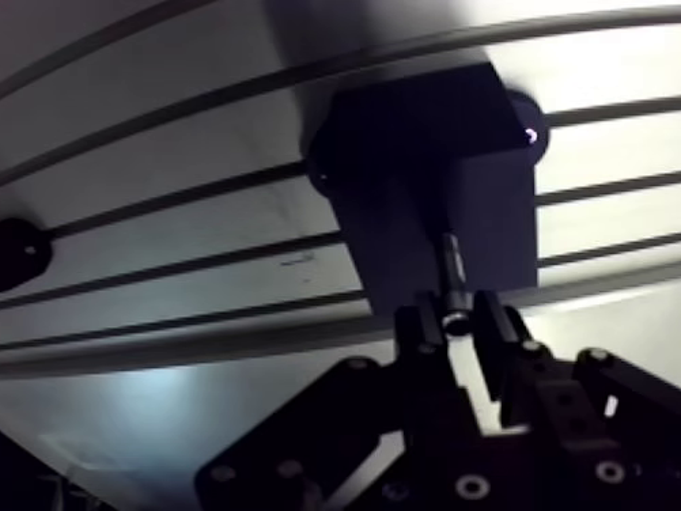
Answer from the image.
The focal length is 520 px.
From where this photo was taken, how far away is the dark block at (401, 151), in cm? Roughly is fine.
Depth: 18 centimetres.

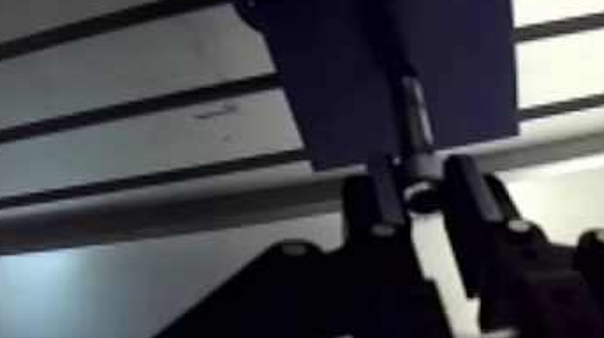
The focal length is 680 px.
From where this photo was taken, how far away is the thin metal bolt at (412, 124), in cm? Roughly is fine.
Depth: 19 centimetres.

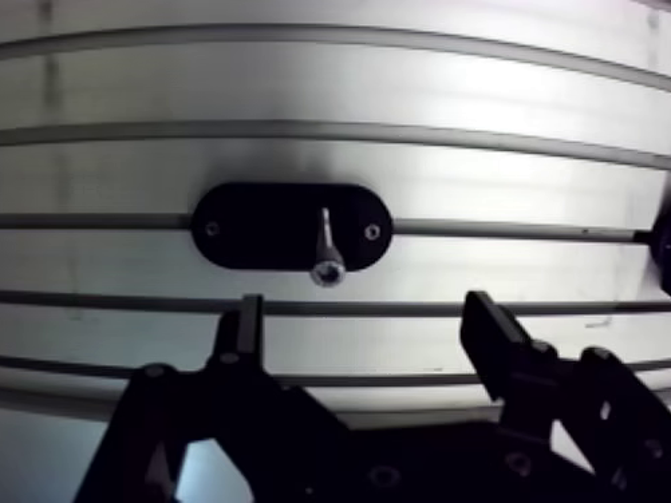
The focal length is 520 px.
From where this photo was taken, how far away is the black oval holder at (291, 225), in cm? Roughly is fine.
Depth: 26 centimetres.

